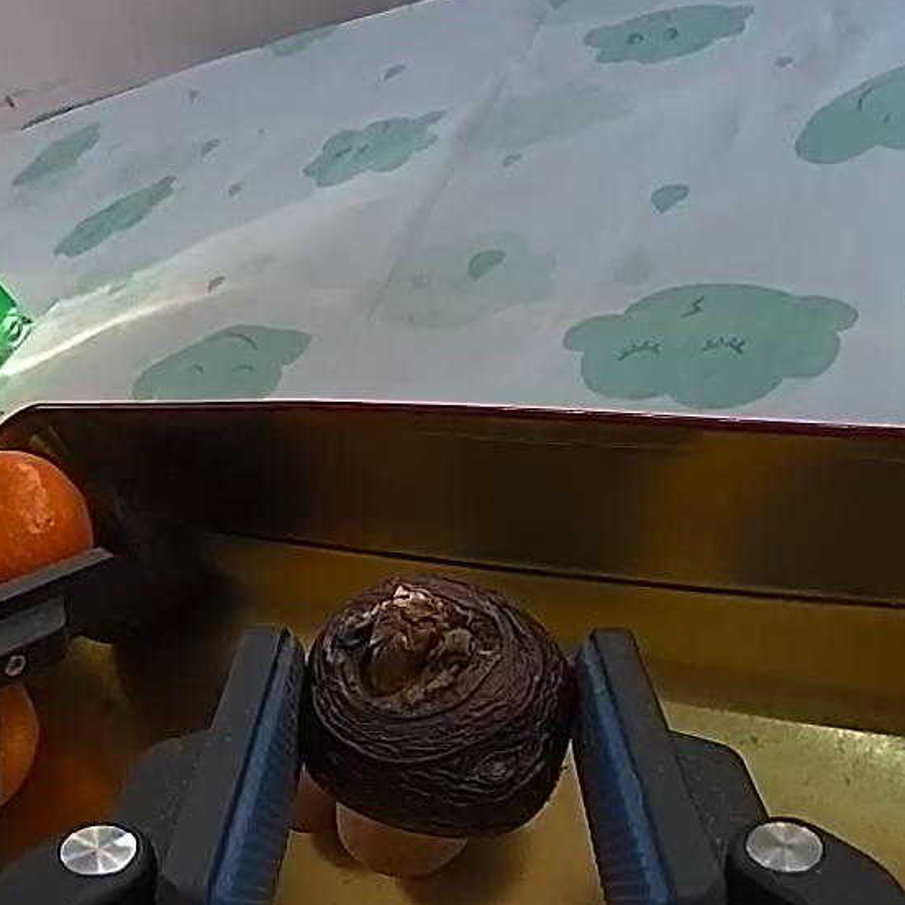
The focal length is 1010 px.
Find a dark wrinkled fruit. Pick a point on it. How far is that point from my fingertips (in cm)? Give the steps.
Where the fingertips would meet: at (445, 679), depth ~ 12.9 cm
Dark wrinkled fruit: at (436, 694), depth ~ 10.9 cm
Forward = object depth - fingertip depth = 10.9 - 12.9 = -2.0 cm
Right of the fingertips ~ -0.1 cm
Down from the fingertips ~ -0.4 cm
Total distance = sqrt(forward**2 + right**2 + down**2) = sqrt((-2.0)**2 + (-0.1)**2 + (-0.4)**2) = 2.0 cm
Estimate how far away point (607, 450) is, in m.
0.16
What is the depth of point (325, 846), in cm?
17.7
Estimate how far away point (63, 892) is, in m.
0.07
